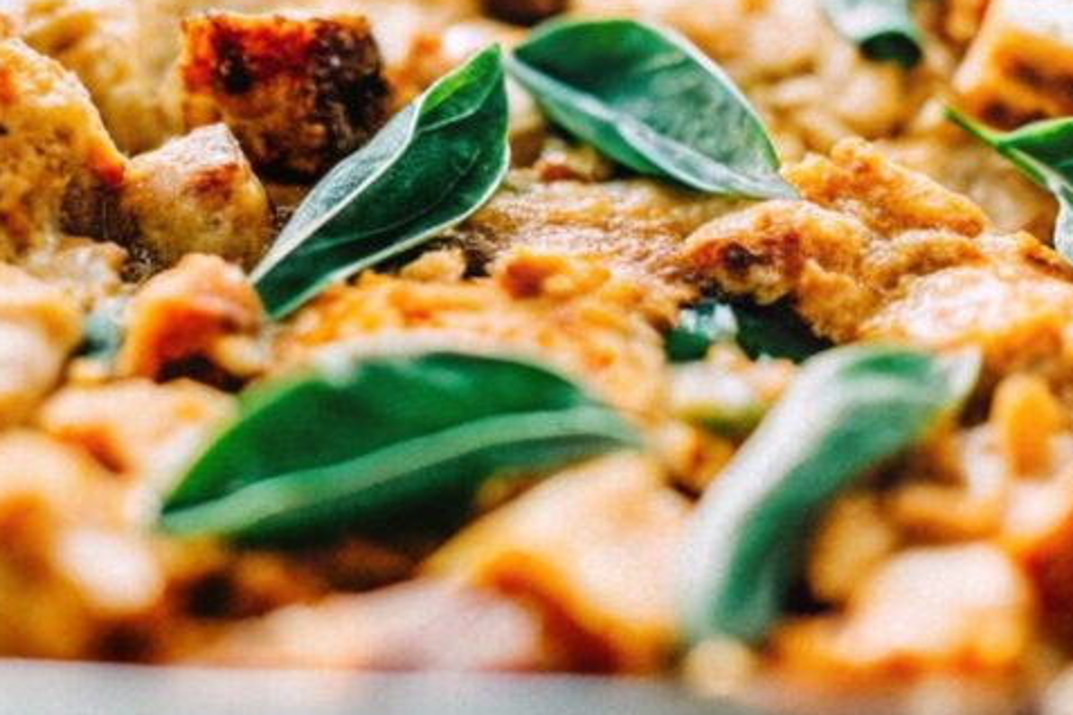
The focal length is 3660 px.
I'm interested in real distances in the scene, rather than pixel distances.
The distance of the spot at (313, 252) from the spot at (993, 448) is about 3 inches.
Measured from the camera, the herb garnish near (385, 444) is 14 inches away.
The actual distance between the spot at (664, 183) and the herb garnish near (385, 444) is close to 3 inches.
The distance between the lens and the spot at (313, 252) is 16 inches.
